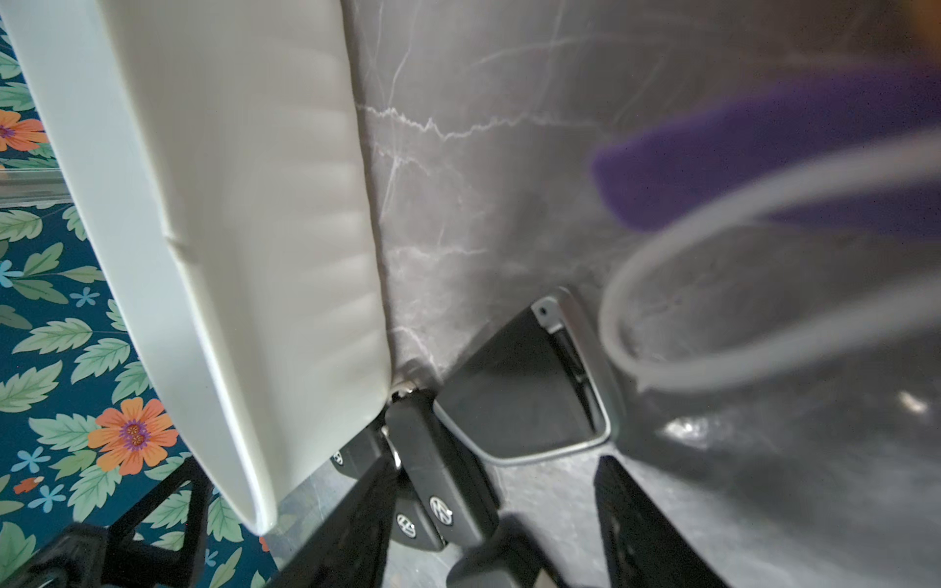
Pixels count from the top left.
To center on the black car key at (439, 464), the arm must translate left.
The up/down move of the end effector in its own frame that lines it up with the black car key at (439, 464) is 1.2 in down.
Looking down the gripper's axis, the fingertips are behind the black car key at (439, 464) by 1.0 in.
